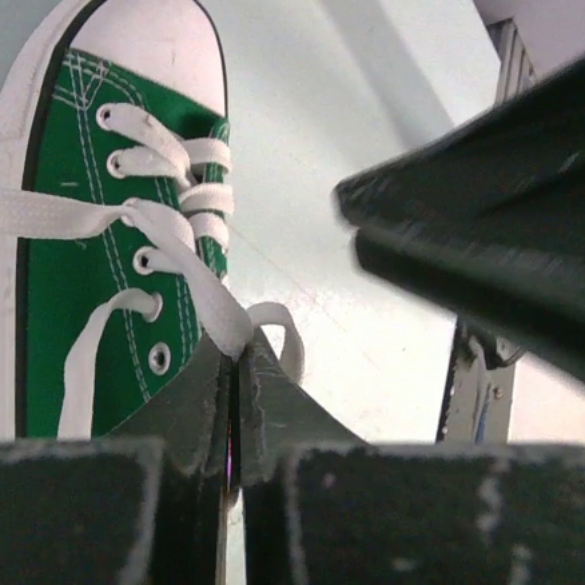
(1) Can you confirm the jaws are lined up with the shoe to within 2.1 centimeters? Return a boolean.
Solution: false
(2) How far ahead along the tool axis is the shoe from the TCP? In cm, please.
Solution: 7.4 centimeters.
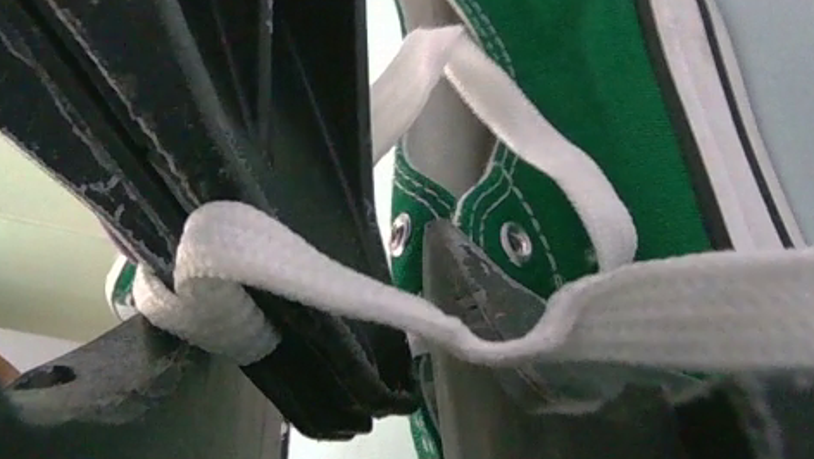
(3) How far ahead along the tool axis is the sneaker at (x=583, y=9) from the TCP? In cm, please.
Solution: 5.3 centimeters.
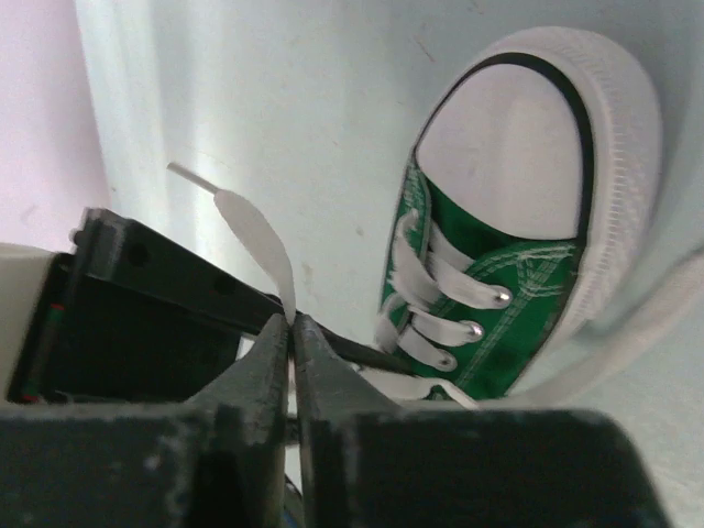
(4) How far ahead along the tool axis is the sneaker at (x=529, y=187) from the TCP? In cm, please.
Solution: 3.1 centimeters.
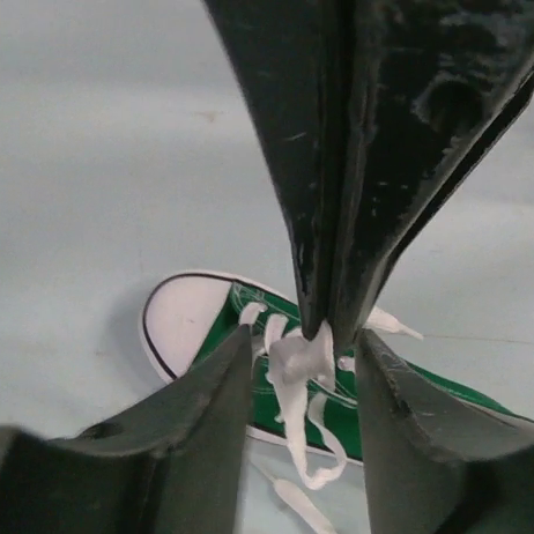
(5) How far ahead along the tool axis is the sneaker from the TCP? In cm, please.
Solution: 11.1 centimeters.
